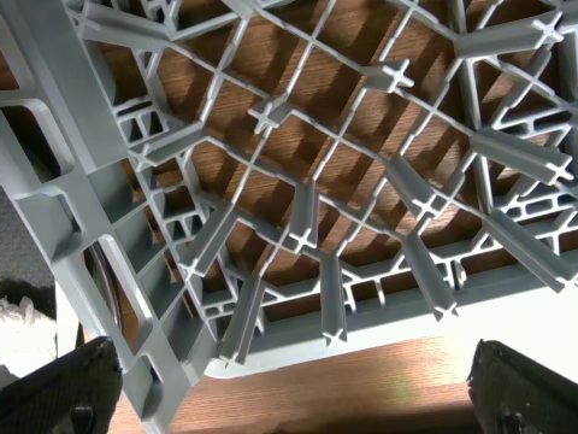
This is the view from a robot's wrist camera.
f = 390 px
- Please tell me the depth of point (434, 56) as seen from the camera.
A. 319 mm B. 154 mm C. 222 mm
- C.
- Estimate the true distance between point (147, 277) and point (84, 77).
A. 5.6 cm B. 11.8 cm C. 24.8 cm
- B.
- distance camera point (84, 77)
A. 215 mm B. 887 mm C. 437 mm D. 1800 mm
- A.
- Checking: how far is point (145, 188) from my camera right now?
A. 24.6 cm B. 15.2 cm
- A.
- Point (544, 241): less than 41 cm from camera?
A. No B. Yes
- B.
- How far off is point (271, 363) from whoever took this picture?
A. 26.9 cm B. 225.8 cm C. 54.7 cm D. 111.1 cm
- A.
